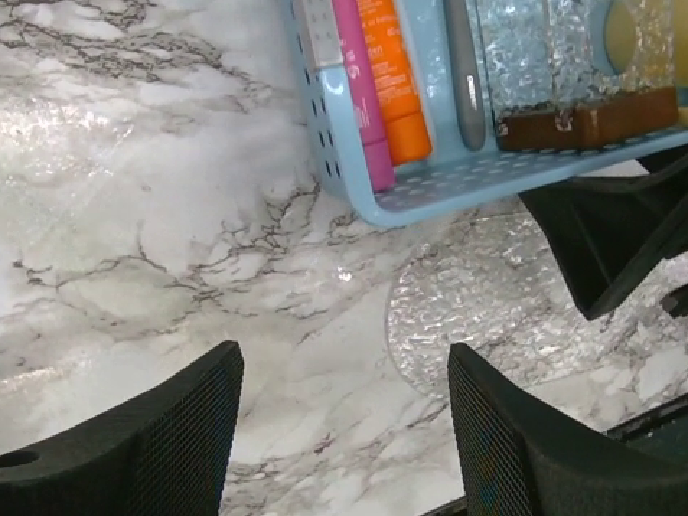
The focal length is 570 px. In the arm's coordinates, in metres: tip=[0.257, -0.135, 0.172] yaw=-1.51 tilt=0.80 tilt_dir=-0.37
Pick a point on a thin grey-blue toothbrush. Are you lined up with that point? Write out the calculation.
Thin grey-blue toothbrush: pixel (459, 39)
Where the gripper would land if lowered vertically: (237, 275)
Offset right in the image ≈ 0.110 m
Offset up in the image ≈ 0.120 m
Image right, in the arm's axes = (cos(yaw), sin(yaw)) = (cos(-1.51), sin(-1.51)) = (0.061, -0.998)
Image up, in the arm's axes = (-sin(yaw), cos(yaw)) = (0.998, 0.061)
Move = offset right × image right + offset up × image up = 0.110 × (0.061, -0.998) + 0.120 × (0.998, 0.061) = (0.126, -0.102) m
New position = tip + move = (0.257, -0.135) + (0.126, -0.102) = (0.383, -0.237) m
Length of the move = √(0.126² + (-0.102)²) = 0.162 m
Lined up (within 0.02 m)? 0.162 ≥ 0.02, so no
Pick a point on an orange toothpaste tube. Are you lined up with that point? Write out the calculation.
Orange toothpaste tube: pixel (385, 55)
Where the gripper would land if lowered vertically: (237, 275)
Offset right in the image ≈ 0.065 m
Offset up in the image ≈ 0.105 m
Image right, in the arm's axes = (cos(yaw), sin(yaw)) = (cos(-1.51), sin(-1.51)) = (0.061, -0.998)
Image up, in the arm's axes = (-sin(yaw), cos(yaw)) = (0.998, 0.061)
Move = offset right × image right + offset up × image up = 0.065 × (0.061, -0.998) + 0.105 × (0.998, 0.061) = (0.109, -0.058) m
New position = tip + move = (0.257, -0.135) + (0.109, -0.058) = (0.366, -0.193) m
Length of the move = √(0.109² + (-0.058)²) = 0.123 m
Lined up (within 0.02 m)? 0.123 ≥ 0.02, so no
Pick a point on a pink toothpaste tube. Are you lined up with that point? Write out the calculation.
Pink toothpaste tube: pixel (349, 33)
Where the gripper would land if lowered vertically: (237, 275)
Offset right in the image ≈ 0.044 m
Offset up in the image ≈ 0.112 m
Image right, in the arm's axes = (cos(yaw), sin(yaw)) = (cos(-1.51), sin(-1.51)) = (0.061, -0.998)
Image up, in the arm's axes = (-sin(yaw), cos(yaw)) = (0.998, 0.061)
Move = offset right × image right + offset up × image up = 0.044 × (0.061, -0.998) + 0.112 × (0.998, 0.061) = (0.114, -0.037) m
New position = tip + move = (0.257, -0.135) + (0.114, -0.037) = (0.371, -0.172) m
Length of the move = √(0.114² + (-0.037)²) = 0.120 m
Lined up (within 0.02 m)? 0.120 ≥ 0.02, so no
